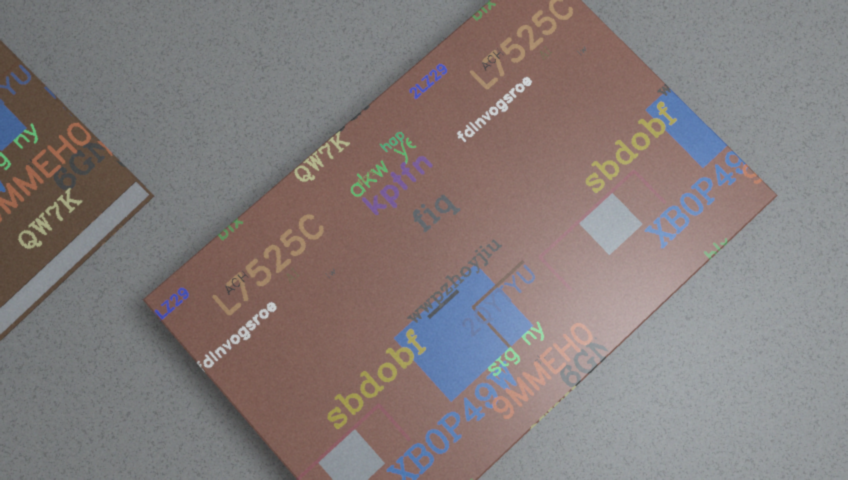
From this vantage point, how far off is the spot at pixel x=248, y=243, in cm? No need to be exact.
40
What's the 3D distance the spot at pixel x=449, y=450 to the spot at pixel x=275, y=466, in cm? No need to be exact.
8
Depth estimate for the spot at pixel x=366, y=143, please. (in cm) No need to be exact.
41
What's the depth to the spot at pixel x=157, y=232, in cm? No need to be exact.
43
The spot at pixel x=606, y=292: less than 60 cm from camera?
Yep
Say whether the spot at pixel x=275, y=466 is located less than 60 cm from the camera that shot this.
Yep
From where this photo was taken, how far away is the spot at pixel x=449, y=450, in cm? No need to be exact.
38
